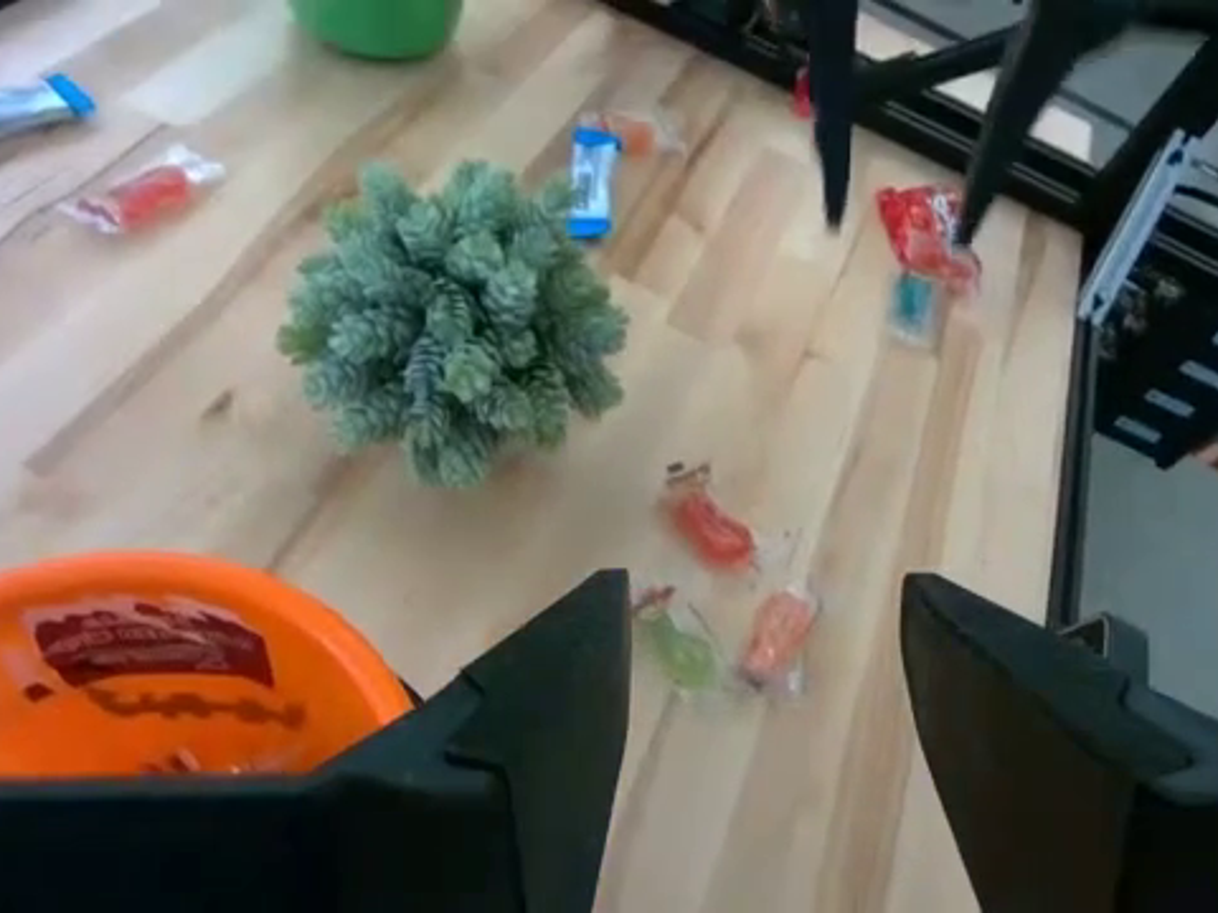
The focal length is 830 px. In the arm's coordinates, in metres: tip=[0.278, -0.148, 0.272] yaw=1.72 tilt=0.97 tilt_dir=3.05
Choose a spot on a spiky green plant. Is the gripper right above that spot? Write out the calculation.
Spiky green plant: pixel (452, 328)
Where the gripper would land: (499, 870)
Gap right in the picture ≈ -0.054 m
Gap up in the picture ≈ 0.170 m
Picture right, in the arm's axes = (cos(yaw), sin(yaw)) = (cos(1.72), sin(1.72)) = (-0.149, 0.989)
Picture up, in the arm's axes = (-sin(yaw), cos(yaw)) = (-0.989, -0.149)
Move = gap right × picture right + gap up × picture up = -0.054 × (-0.149, 0.989) + 0.170 × (-0.989, -0.149) = (-0.160, -0.079) m
Goal = tip + move = (0.278, -0.148) + (-0.160, -0.079) = (0.118, -0.227) m
Distance to move = √((-0.160)² + (-0.079)²) = 0.178 m
Lined up (within 0.02 m)? 0.178 ≥ 0.02, so no
